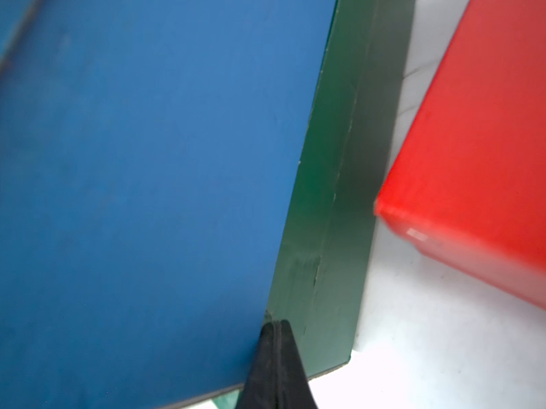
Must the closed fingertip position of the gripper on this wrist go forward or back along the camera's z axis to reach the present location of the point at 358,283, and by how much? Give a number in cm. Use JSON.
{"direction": "forward", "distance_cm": 7.8}

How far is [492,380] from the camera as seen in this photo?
0.429 feet

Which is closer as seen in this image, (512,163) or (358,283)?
(512,163)

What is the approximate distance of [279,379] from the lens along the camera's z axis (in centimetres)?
6.5

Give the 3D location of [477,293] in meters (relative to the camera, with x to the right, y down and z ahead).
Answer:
(0.133, 0.054, 0.145)

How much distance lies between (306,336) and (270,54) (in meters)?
0.126

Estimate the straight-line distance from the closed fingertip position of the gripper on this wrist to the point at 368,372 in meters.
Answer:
0.120

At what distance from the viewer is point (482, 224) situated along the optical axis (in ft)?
0.210

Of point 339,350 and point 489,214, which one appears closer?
point 489,214

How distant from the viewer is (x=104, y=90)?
4.9cm

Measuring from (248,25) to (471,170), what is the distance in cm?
8.0

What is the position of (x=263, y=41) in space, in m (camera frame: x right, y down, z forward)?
(-0.003, -0.050, 0.076)

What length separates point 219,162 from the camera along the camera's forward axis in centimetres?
6.9

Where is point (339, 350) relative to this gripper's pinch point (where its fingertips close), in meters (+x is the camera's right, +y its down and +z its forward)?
(0.044, 0.045, 0.064)

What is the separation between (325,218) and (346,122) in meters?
0.053

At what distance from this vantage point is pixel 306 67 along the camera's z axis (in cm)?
9.3

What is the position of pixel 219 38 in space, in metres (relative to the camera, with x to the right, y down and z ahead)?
(-0.015, -0.044, 0.065)

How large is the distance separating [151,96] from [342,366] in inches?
7.99

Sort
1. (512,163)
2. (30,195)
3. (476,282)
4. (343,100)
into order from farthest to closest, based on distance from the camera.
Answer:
(476,282) > (343,100) > (512,163) > (30,195)

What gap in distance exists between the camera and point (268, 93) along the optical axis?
0.262 feet

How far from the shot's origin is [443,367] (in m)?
0.145

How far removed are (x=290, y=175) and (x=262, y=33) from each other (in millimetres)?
46

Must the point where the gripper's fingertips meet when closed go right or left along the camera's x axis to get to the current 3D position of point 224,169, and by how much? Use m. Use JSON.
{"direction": "left", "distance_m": 0.018}

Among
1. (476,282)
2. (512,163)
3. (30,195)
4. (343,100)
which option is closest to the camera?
(30,195)

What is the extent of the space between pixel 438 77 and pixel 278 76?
0.193ft

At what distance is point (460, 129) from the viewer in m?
0.074

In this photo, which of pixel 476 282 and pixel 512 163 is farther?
pixel 476 282
